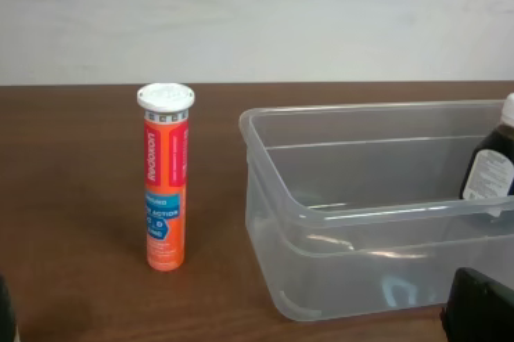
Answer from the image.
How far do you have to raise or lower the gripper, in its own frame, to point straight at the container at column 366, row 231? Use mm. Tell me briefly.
Move the gripper 90 mm down.

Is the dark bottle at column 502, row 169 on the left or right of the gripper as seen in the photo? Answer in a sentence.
With respect to the fingers, the dark bottle at column 502, row 169 is located on the right.

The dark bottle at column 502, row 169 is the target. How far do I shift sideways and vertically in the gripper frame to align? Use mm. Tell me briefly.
Shift 221 mm to the right and 114 mm down.

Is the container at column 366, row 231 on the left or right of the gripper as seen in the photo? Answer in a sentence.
With respect to the fingers, the container at column 366, row 231 is located on the right.

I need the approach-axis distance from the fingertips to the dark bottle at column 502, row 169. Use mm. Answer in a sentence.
Projected onto the approach axis, the distance from the fingertips to the dark bottle at column 502, row 169 comes to 249 mm.

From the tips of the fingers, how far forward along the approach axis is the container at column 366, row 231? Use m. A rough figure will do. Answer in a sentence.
To be level with the container at column 366, row 231, the gripper must still advance 0.14 m.

